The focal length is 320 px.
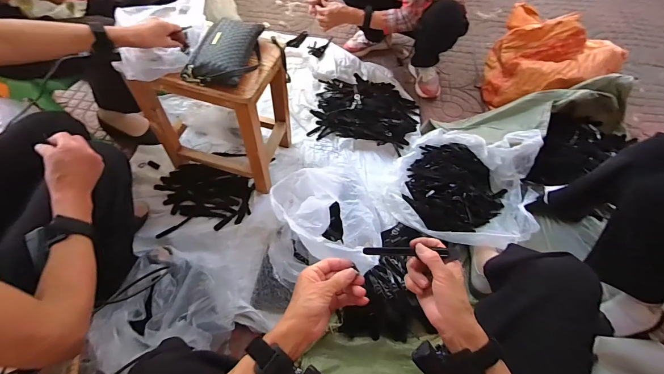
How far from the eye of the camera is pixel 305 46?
1317mm

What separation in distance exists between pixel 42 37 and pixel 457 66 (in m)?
1.298

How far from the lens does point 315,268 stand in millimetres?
437

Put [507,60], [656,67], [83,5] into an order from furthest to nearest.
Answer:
[656,67] → [507,60] → [83,5]

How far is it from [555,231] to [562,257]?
0.537 metres

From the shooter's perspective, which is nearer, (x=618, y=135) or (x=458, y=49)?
(x=618, y=135)

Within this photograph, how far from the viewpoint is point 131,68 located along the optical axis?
66.1cm

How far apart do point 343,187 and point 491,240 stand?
394 mm

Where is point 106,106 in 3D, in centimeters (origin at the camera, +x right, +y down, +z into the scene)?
(-64.3, -22.9, 91.2)

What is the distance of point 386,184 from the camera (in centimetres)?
97.2

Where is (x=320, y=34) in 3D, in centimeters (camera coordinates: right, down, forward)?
(-4.8, -66.7, 140.2)

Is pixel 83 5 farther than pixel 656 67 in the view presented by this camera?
No

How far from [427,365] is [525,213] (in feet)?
2.088

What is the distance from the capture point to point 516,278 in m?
0.513

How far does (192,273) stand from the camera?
29.39 inches

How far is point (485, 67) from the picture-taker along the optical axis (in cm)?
124.6

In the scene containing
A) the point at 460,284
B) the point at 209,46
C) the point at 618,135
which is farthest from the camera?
the point at 618,135

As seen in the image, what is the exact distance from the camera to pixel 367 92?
113.2cm

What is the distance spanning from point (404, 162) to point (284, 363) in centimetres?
76.3

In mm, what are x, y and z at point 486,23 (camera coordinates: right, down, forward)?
(699, -738, 1447)

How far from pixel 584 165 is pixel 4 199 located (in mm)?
1377

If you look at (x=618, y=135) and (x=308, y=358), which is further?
(x=618, y=135)

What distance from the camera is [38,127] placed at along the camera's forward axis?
22.42 inches
